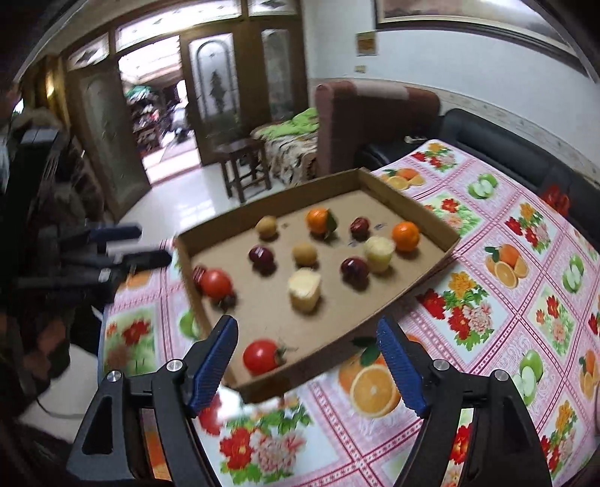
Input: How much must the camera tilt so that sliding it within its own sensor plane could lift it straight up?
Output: 44 deg
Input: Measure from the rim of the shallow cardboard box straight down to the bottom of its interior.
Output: 30 mm
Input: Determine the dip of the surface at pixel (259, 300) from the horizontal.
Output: 2 deg
